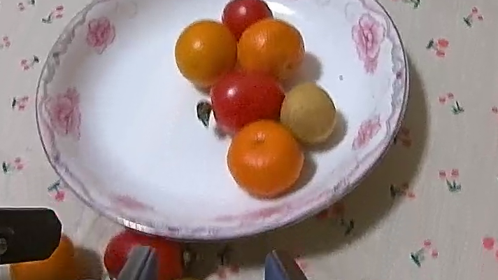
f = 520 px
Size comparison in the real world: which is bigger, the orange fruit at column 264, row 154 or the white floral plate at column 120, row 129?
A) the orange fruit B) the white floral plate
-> B
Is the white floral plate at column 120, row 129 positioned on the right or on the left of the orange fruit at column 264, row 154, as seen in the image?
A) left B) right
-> A
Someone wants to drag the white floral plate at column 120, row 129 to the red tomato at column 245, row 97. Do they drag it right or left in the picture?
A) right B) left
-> A
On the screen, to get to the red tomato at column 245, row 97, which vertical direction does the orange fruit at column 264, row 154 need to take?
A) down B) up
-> B
